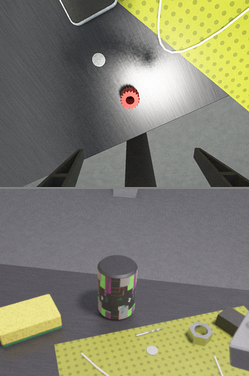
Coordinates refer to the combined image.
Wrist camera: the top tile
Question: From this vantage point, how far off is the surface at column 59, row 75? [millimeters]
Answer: 222

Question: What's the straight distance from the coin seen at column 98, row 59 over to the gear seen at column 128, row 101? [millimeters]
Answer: 78

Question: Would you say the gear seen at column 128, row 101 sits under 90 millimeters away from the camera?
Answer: No.

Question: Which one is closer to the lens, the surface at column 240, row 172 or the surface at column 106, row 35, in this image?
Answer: surface at column 106, row 35

